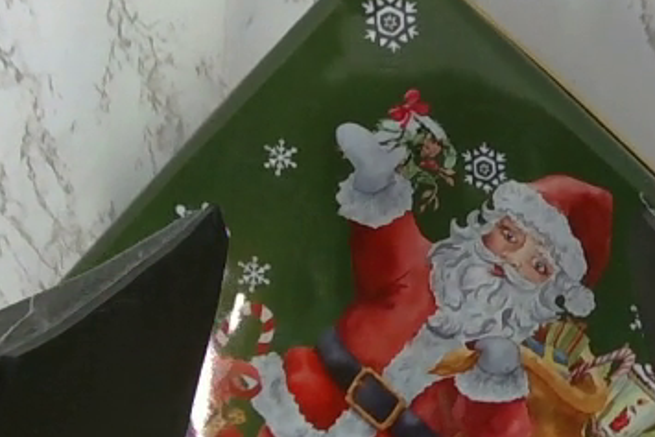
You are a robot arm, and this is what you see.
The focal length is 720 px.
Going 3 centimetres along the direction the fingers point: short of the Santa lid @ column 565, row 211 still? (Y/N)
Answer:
N
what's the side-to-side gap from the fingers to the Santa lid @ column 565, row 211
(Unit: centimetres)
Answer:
Roughly 3.5 centimetres to the right for the Santa lid @ column 565, row 211.
